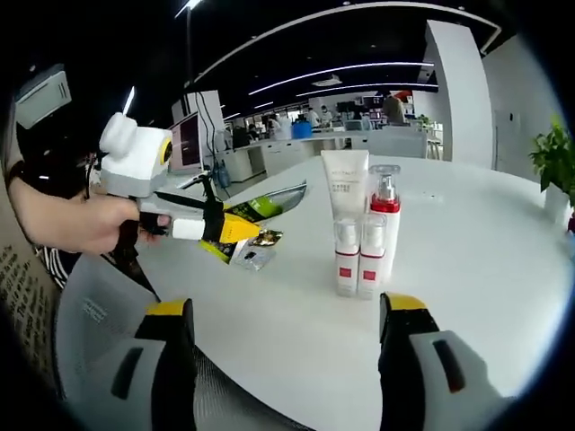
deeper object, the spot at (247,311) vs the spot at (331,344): spot at (247,311)
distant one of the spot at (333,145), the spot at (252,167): spot at (252,167)
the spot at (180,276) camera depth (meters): 0.345
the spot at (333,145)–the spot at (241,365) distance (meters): 3.437
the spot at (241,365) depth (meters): 0.168
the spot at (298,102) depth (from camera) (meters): 4.914
